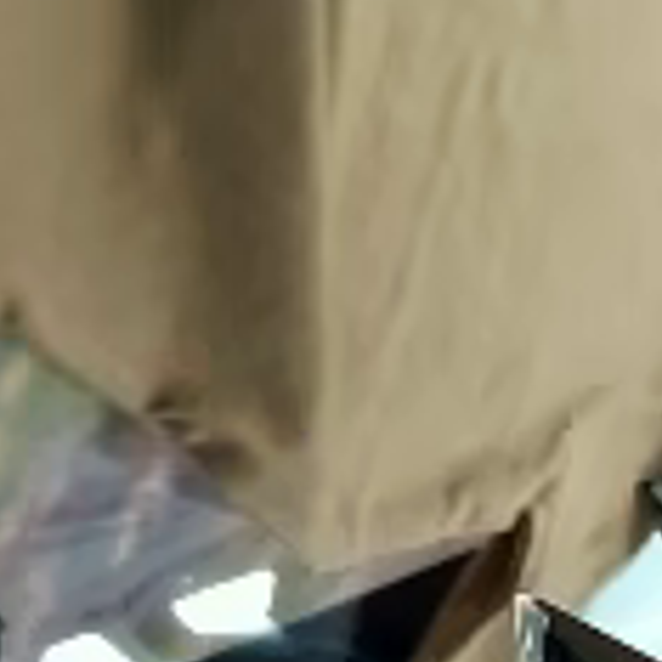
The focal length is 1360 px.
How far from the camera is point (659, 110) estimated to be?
1.606 ft

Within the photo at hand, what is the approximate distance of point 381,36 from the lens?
334 millimetres

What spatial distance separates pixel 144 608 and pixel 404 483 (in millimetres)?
107

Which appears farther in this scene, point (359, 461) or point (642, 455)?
point (642, 455)

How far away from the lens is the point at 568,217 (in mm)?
462

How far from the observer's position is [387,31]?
0.335m

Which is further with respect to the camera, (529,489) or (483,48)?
(529,489)

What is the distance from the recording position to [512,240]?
0.433 m

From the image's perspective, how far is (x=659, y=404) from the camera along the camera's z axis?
2.010 ft

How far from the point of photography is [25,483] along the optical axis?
0.313 m

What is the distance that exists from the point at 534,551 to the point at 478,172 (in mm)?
203

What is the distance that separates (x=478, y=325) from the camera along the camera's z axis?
436mm

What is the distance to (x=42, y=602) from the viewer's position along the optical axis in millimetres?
329

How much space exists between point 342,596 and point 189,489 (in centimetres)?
10.5

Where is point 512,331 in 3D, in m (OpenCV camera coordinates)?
(0.060, 0.000, 0.458)

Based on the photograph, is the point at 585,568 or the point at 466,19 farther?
the point at 585,568

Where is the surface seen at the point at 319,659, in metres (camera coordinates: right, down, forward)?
(-0.004, 0.110, 0.449)

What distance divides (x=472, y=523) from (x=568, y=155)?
0.138 m

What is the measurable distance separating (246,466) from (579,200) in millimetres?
164

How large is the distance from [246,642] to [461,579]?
13.6cm

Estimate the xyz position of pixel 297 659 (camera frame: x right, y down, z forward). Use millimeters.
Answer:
(-11, 107, 436)
